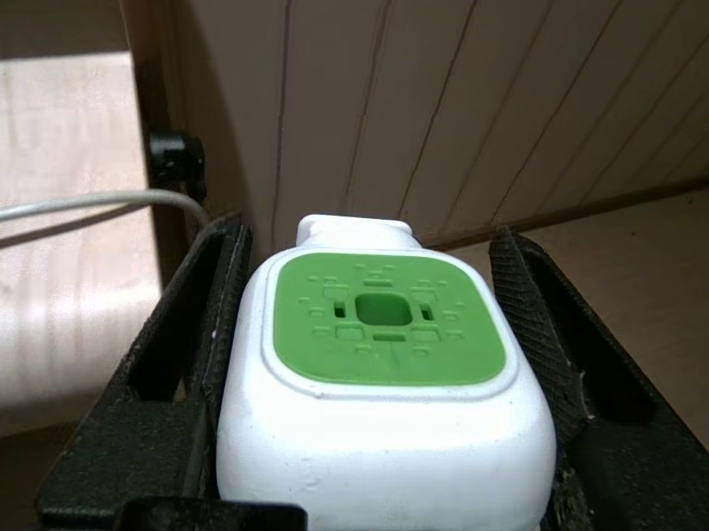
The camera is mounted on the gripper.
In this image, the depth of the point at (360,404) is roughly 7.3 cm.
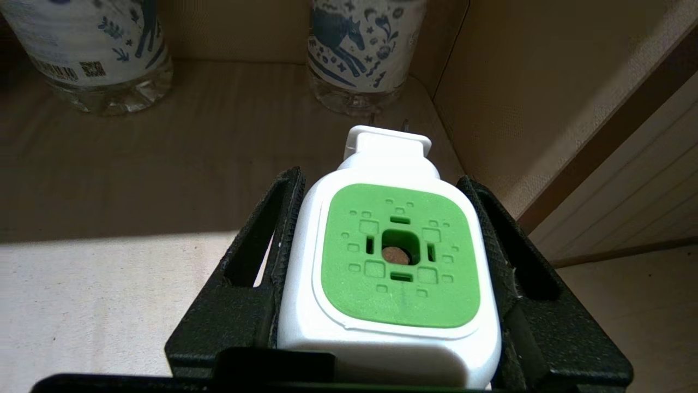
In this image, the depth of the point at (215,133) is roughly 21.1 cm.
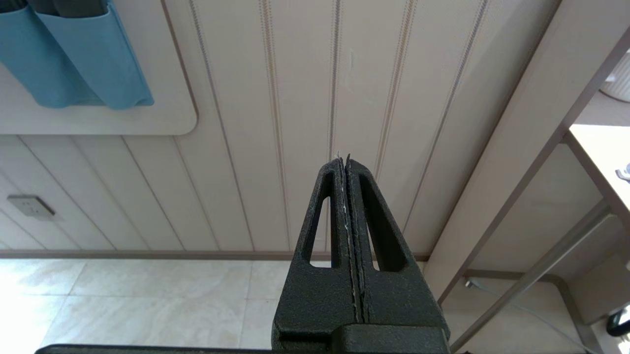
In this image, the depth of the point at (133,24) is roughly 53.7 cm.
